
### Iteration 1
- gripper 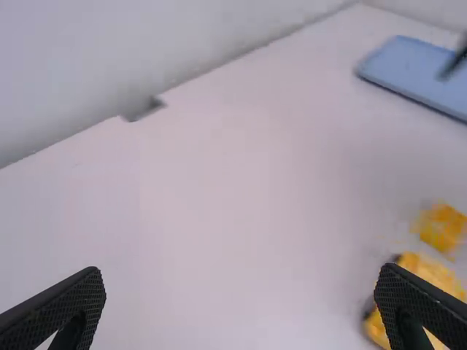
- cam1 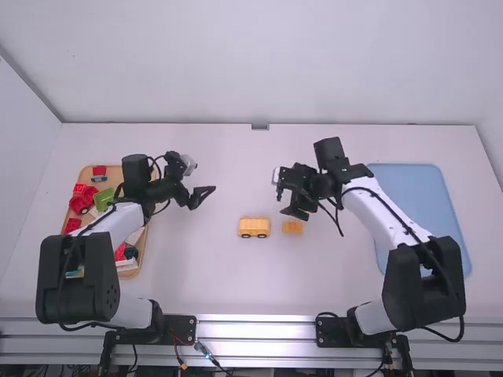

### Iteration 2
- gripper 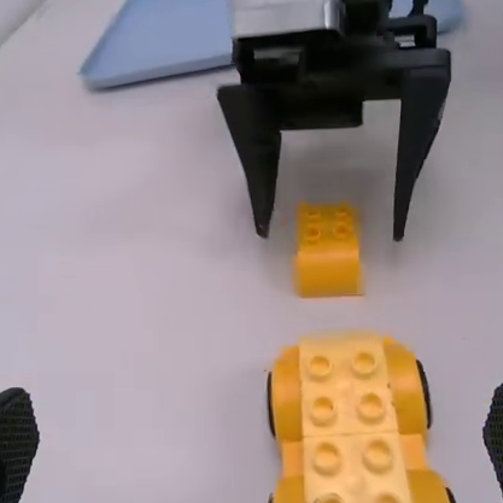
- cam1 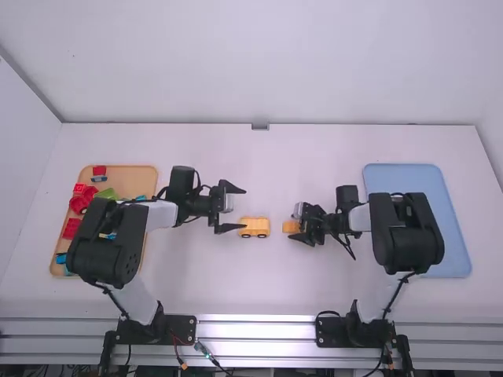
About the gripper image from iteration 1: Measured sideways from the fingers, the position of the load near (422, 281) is 5 cm right.
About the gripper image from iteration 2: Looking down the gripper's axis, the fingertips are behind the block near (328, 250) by 14 cm.
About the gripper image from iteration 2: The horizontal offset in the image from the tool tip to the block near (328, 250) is 3 cm right.
